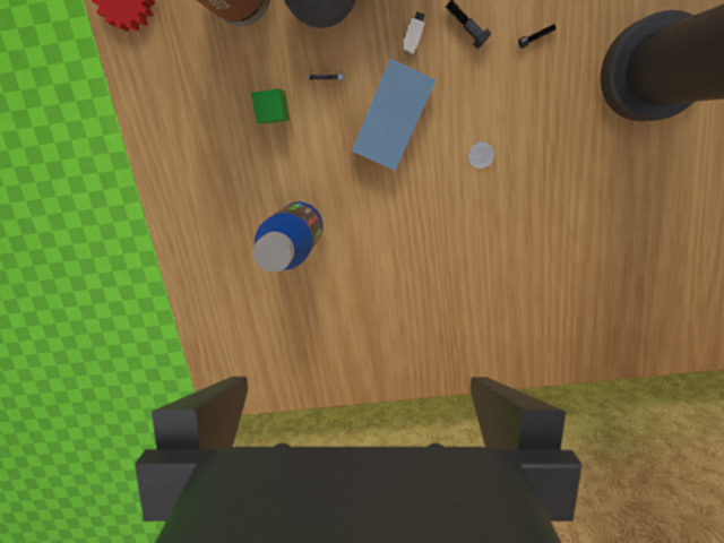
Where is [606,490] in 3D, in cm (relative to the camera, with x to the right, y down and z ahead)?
(25.5, 22.8, 44.9)

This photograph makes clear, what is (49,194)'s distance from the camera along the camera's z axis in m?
1.251

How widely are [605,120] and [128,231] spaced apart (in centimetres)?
126.2

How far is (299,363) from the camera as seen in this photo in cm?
50.4

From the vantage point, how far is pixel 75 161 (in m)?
1.219

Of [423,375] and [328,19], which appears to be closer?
[328,19]

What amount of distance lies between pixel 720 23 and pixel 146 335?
1472 mm

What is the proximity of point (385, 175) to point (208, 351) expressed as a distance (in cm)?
28.6

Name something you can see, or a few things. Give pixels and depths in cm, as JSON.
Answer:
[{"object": "block", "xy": [393, 114], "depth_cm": 39.8}, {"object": "coin", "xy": [481, 155], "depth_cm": 42.5}, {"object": "bolt", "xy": [328, 77], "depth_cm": 40.8}, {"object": "plug", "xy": [414, 33], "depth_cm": 39.1}, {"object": "bottle", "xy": [287, 236], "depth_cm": 35.1}, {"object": "cube", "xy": [270, 106], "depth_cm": 39.7}]

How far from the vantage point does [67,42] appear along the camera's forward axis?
1129 millimetres

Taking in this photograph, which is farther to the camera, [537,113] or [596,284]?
[596,284]

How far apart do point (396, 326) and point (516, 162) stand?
0.213 meters

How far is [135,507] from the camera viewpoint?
1581 mm

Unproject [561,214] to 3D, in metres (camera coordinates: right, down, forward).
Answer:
(0.204, -0.058, 0.441)

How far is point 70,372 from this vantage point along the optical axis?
1.424 metres

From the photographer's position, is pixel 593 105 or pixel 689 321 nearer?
pixel 593 105

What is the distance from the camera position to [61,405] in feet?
4.802

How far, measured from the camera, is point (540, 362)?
490 mm
